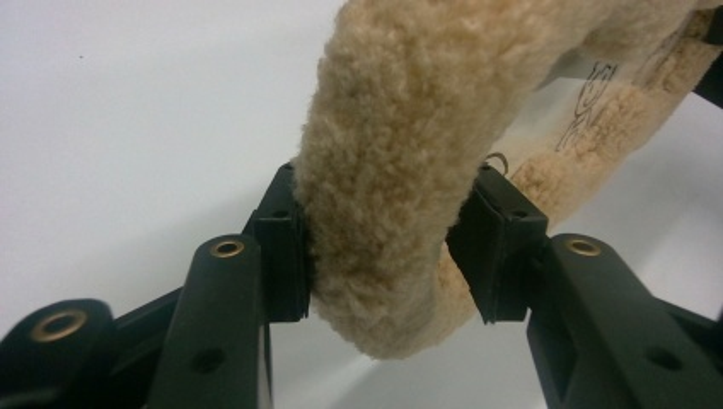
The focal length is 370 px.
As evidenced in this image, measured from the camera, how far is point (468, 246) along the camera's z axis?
97 mm

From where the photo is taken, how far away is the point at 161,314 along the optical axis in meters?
0.067

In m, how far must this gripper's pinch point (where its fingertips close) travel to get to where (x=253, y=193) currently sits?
0.113

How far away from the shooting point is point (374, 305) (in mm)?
88

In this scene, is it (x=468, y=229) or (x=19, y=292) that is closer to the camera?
(x=468, y=229)

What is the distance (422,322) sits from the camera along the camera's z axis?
101mm

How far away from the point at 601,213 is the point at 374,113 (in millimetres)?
253

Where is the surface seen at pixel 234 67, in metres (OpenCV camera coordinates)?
(-0.092, -0.100, 0.267)

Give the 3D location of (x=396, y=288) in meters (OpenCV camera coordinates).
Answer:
(0.008, 0.019, 0.086)

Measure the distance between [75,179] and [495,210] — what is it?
0.645ft

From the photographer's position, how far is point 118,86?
8.97 inches

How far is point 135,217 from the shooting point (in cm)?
17.6

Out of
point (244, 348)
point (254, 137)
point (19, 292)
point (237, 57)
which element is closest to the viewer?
point (244, 348)

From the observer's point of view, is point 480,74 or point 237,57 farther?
point 237,57

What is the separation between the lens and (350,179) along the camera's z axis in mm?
78

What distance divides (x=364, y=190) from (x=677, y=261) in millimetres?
275

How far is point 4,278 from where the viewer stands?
146 millimetres

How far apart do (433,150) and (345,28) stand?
0.028m

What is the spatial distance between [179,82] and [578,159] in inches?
9.63

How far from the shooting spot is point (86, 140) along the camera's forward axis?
0.197 meters

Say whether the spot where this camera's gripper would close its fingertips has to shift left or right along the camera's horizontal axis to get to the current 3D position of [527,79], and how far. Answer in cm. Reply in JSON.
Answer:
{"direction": "right", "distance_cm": 2.6}

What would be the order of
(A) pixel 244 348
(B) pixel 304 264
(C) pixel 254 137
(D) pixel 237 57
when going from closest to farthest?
(A) pixel 244 348
(B) pixel 304 264
(C) pixel 254 137
(D) pixel 237 57

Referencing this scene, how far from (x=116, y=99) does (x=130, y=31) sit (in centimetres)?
7.9

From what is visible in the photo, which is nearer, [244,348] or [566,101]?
[244,348]

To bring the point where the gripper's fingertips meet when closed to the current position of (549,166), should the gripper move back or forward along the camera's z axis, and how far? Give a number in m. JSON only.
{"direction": "forward", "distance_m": 0.069}

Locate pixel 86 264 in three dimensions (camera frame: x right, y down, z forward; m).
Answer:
(-0.118, 0.026, 0.157)

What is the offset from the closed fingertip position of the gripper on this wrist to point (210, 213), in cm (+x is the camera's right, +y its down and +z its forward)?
(-8.1, 0.9, 7.9)
